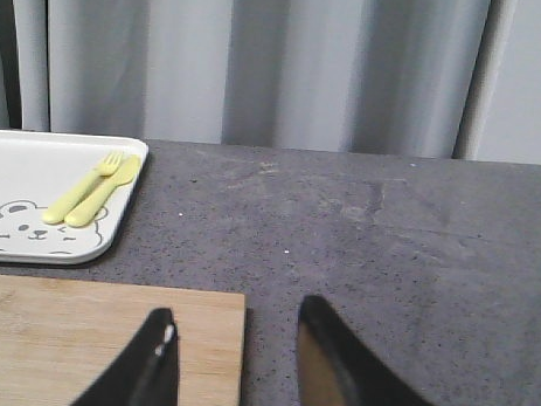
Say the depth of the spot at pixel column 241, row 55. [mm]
The spot at pixel column 241, row 55 sits about 708 millimetres away.
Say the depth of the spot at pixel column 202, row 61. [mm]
The spot at pixel column 202, row 61 sits about 712 millimetres away.
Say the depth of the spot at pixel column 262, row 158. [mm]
The spot at pixel column 262, row 158 sits about 711 millimetres away.
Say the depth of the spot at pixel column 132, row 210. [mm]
The spot at pixel column 132, row 210 sits about 568 millimetres away.
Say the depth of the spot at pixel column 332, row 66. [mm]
The spot at pixel column 332, row 66 sits about 713 millimetres away.
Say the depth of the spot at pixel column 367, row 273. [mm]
The spot at pixel column 367, row 273 sits about 506 millimetres away.
